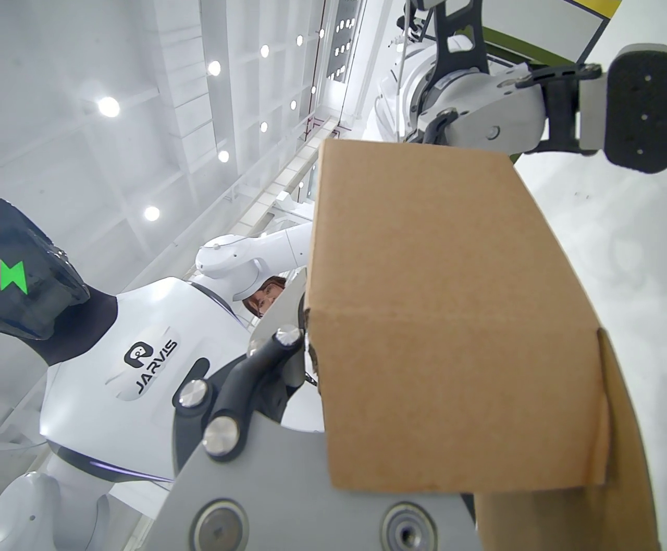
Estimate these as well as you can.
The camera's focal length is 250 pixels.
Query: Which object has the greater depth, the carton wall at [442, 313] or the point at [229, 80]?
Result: The point at [229, 80]
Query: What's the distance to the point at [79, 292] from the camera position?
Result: 1.2 feet
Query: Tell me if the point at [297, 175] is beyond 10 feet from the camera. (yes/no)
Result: Yes
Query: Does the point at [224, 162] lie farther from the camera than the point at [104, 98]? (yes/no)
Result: Yes
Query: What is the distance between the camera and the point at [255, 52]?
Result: 14.2 feet
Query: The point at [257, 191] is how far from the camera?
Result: 18.4 feet
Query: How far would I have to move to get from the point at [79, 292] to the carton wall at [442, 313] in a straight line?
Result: 1.7 feet
